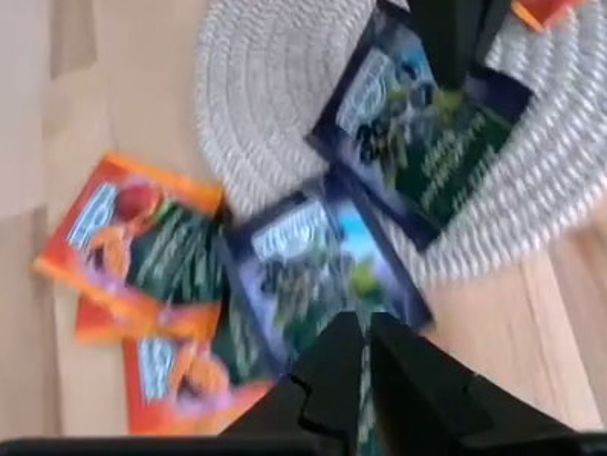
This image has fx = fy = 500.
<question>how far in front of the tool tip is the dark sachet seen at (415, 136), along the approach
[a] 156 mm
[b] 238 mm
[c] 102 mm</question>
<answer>c</answer>
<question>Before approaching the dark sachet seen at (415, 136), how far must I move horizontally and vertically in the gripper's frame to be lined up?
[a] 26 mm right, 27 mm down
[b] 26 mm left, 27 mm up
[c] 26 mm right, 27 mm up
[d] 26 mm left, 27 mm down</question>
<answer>c</answer>
